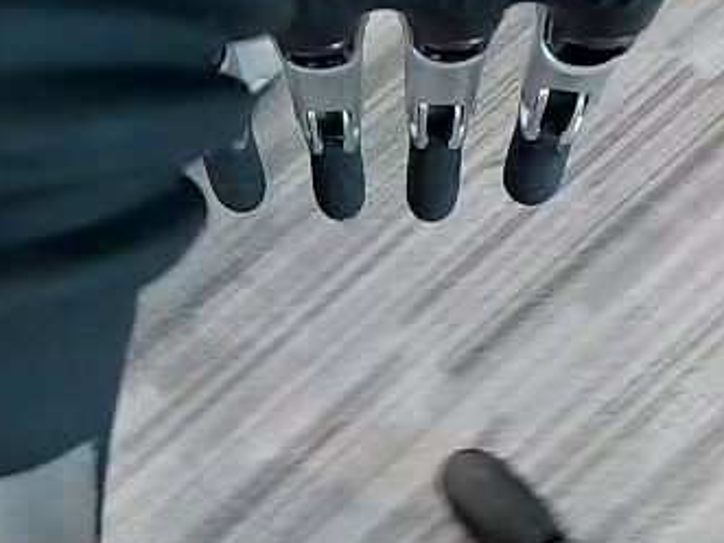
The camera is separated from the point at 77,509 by 0.071m.
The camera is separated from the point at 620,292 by 0.607m.
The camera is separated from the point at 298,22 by 0.098m.
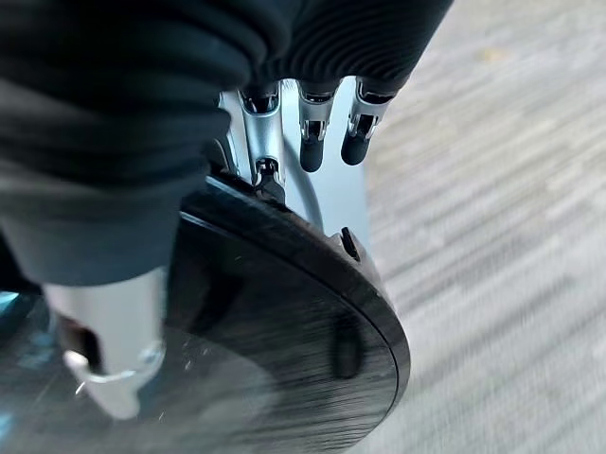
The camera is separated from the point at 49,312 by 0.098m.
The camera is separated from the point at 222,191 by 0.081m.
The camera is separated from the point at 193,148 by 0.062m.
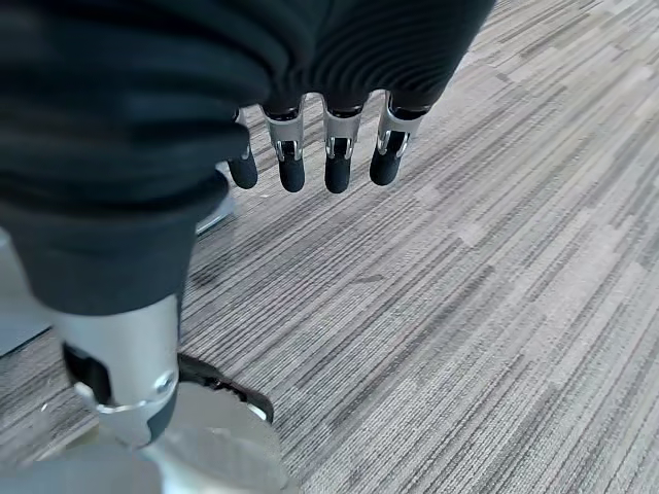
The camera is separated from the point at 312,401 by 0.428m.
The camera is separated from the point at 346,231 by 0.534m.
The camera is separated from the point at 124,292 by 0.064m.
